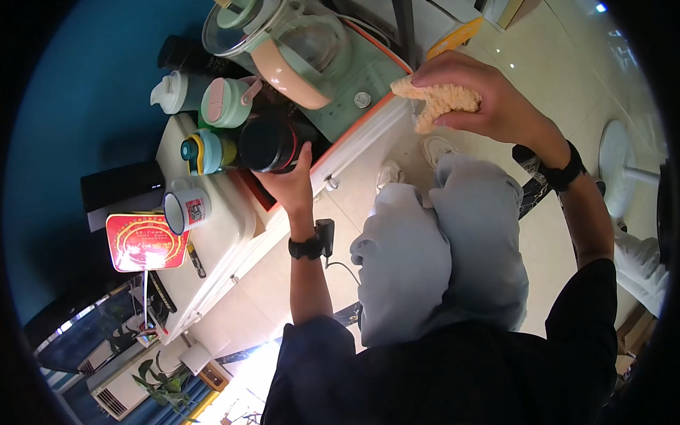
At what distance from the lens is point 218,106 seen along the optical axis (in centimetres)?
26.8

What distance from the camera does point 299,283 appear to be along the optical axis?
0.362 m

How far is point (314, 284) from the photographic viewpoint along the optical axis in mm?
361

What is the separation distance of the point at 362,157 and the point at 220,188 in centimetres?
49.2

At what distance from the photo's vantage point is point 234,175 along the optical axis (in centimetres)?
38.4

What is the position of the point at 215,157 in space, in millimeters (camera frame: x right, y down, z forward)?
(-192, -85, 294)

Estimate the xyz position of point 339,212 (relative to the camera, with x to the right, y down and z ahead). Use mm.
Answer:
(-3, 0, 794)

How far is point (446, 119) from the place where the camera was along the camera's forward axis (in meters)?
0.188

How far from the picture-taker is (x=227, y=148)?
32.4 cm

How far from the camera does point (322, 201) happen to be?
814 mm

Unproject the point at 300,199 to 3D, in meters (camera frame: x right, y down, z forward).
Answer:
(-0.061, -0.020, 0.333)

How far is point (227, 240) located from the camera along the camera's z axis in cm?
36.3

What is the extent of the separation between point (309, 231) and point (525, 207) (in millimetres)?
753

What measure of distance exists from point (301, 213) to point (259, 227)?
0.190 metres

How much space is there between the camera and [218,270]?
16.24 inches
